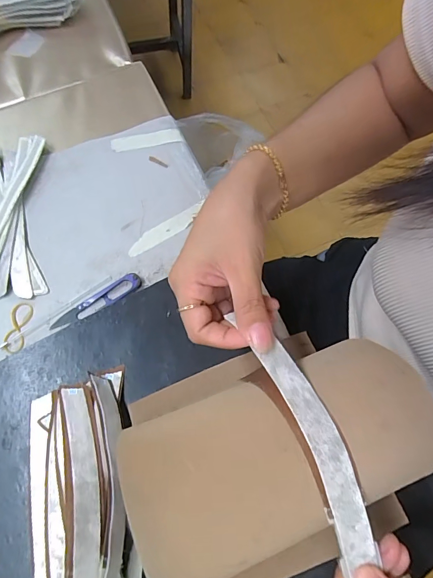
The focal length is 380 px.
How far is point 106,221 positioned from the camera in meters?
0.418

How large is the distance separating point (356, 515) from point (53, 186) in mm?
419

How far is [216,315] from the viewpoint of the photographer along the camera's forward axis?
0.270 meters

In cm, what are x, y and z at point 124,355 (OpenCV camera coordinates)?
(-8.7, 6.2, 34.8)

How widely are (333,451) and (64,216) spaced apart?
35.4 centimetres

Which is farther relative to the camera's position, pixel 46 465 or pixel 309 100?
pixel 309 100

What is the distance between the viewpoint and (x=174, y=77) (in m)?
1.427

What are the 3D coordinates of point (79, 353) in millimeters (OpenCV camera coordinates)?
(-128, 60, 345)

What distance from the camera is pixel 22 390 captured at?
329 mm

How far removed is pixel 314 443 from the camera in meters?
0.208

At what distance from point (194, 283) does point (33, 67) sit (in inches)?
18.17

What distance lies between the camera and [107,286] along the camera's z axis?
387 mm

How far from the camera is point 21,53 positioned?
0.511 m

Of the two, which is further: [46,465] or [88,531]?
[46,465]

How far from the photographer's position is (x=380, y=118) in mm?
329

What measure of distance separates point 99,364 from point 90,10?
509 millimetres

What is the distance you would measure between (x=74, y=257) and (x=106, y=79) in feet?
0.844

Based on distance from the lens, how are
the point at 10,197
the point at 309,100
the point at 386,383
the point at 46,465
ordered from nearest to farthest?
the point at 386,383 → the point at 46,465 → the point at 10,197 → the point at 309,100

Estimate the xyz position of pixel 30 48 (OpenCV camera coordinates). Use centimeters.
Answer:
(-25.8, -33.2, 51.2)

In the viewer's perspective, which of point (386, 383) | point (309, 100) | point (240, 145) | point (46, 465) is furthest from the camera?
point (309, 100)

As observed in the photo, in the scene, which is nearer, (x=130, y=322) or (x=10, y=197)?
(x=130, y=322)

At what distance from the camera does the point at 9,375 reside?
332 mm

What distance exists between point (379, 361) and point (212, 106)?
61.43 inches
